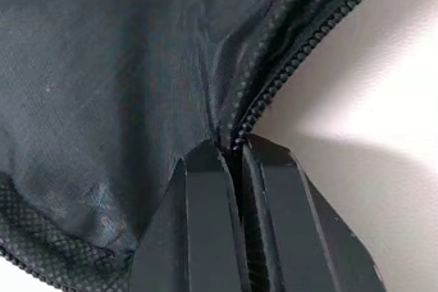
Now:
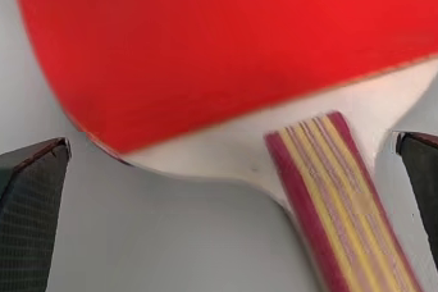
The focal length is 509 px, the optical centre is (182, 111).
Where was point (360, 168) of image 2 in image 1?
out of view
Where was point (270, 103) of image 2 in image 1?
out of view
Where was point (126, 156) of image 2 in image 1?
out of view
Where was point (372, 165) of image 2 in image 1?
out of view
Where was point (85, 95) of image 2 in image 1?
out of view
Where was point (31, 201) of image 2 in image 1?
on the gripper
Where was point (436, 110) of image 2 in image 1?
out of view
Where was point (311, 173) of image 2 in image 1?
out of view
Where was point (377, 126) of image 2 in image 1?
out of view
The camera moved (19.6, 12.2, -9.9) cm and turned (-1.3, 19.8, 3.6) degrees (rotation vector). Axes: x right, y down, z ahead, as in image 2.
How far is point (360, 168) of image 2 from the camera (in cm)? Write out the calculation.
In image 1: out of view, so can't triangulate
Depth ~ 16.7 cm
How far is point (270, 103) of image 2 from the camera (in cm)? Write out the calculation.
In image 1: out of view, so can't triangulate
Depth ~ 17.7 cm
